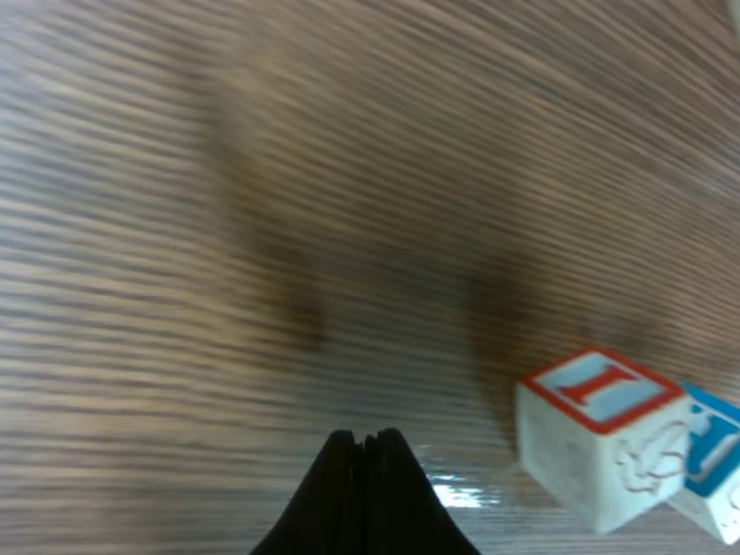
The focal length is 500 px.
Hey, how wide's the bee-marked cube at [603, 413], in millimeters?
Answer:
approximately 46 millimeters
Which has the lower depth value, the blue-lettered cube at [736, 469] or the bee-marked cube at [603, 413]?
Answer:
the bee-marked cube
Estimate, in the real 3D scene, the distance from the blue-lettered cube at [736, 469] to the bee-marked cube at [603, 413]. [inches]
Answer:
approximately 2.2 inches
